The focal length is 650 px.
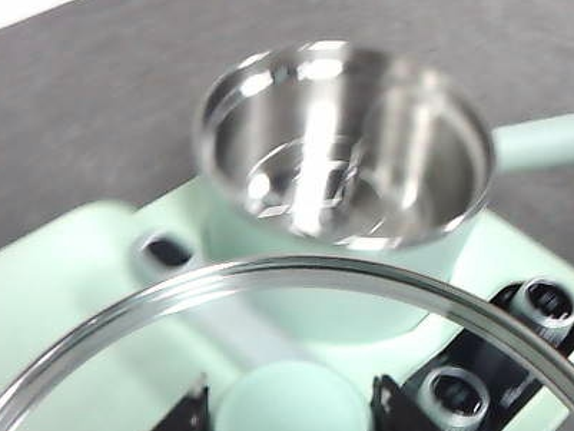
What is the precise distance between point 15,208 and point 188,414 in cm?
41.6

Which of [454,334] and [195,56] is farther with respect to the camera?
[195,56]

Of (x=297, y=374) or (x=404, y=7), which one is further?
(x=404, y=7)

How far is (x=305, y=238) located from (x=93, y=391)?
11.9 centimetres

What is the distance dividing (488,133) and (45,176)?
329mm

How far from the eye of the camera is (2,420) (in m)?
0.153

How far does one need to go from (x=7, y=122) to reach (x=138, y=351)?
311 millimetres

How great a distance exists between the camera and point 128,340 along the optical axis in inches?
12.27

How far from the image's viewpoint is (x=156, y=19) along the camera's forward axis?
2.134ft

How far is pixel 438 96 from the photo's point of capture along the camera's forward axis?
374 mm

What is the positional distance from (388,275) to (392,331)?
0.175 metres

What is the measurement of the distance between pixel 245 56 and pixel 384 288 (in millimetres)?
470

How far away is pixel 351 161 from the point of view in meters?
0.405

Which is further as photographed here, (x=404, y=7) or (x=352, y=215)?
(x=404, y=7)

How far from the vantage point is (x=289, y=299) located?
334 mm

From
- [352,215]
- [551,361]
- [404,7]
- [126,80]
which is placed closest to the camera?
[551,361]

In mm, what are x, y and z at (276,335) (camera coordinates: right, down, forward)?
(-4, 52, 276)

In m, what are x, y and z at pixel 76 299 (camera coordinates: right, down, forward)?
(-0.106, 0.043, 0.327)

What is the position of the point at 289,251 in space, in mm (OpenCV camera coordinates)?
(1, 17, 301)

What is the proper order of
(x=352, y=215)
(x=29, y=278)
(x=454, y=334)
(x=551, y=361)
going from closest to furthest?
1. (x=551, y=361)
2. (x=29, y=278)
3. (x=454, y=334)
4. (x=352, y=215)

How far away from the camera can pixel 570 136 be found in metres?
0.387

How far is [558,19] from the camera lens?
0.690 metres

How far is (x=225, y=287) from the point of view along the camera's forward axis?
18.6 centimetres
